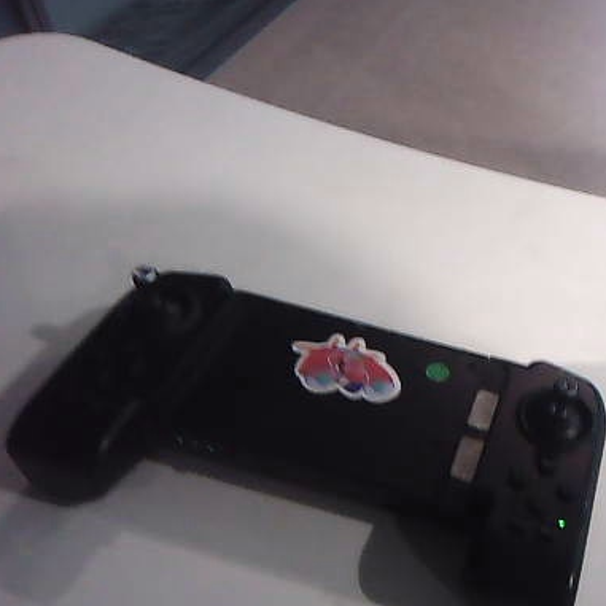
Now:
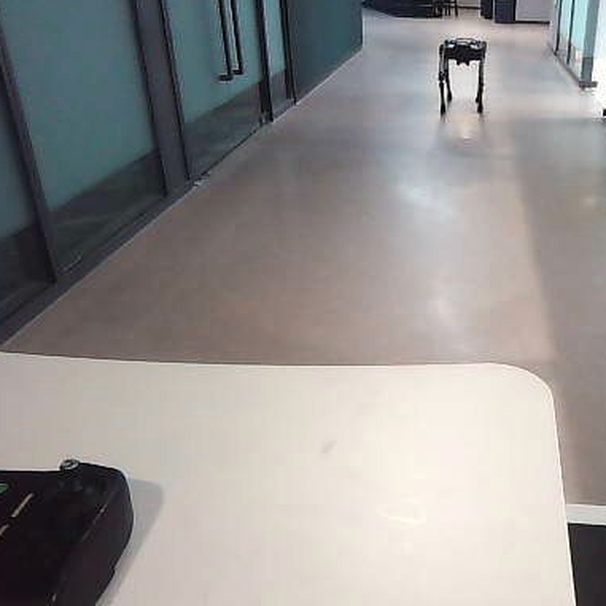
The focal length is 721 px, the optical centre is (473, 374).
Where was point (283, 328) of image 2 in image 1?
[516, 85]
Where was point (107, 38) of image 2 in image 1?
out of view
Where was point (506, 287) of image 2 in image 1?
out of view
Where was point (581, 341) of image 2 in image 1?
out of view
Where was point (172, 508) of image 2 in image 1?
out of view
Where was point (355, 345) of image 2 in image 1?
[593, 121]
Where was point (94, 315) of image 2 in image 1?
[323, 35]
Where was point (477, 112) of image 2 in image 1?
out of view
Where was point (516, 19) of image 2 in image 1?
out of view
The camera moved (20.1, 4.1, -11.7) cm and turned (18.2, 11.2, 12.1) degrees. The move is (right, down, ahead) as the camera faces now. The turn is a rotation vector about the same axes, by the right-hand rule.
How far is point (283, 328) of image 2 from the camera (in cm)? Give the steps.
In image 1: (516, 85)
Lens distortion: small
Corrected for the turn = (516, 85) rotated by (-18.2, -11.2, -12.1) degrees = (341, 337)
Parallax in x = 341 - 283 = 58 px
Pixels from centre = 341 - 473 = -132 px
Depth = (focal length * move right - pixels from centre * move ahead) / parallax = (721 * 20.1 - (-132) * (-11.7)) / 58 = (14492.1 - 1544.4) / 58 = 12947.7 / 58 = 223.2 cm
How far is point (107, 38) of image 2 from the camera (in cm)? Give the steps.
In image 1: out of view, so can't triangulate
Depth by eye: about 271.4 cm
